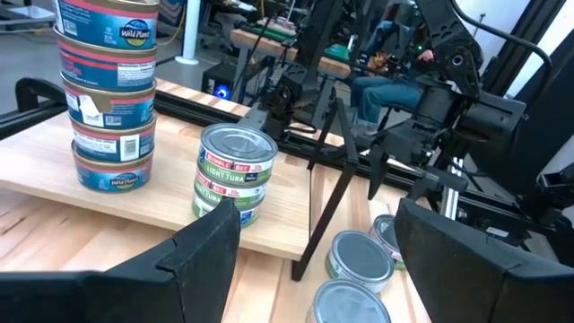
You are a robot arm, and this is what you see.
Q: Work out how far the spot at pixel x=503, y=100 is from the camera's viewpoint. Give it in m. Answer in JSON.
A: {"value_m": 0.404}
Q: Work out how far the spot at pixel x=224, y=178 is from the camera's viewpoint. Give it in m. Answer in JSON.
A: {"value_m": 0.298}
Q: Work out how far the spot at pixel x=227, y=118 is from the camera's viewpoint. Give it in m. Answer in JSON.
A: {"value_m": 0.661}
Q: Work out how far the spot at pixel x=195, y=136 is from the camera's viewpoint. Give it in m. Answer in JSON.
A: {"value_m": 0.592}
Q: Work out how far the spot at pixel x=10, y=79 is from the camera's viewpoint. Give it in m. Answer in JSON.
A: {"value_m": 2.205}
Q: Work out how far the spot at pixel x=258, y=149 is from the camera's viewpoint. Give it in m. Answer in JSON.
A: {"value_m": 0.319}
